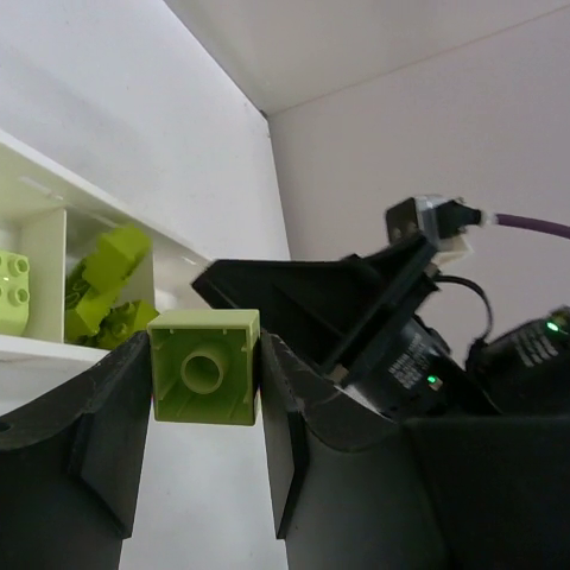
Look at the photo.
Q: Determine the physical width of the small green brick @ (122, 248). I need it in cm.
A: about 2.6 centimeters
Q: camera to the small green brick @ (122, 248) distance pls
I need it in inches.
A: about 10.7 inches
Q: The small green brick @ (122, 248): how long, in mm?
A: about 44 millimeters
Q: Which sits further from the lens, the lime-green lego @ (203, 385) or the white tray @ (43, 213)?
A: the white tray
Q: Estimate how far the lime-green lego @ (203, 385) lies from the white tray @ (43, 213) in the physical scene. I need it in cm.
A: about 17.6 centimeters
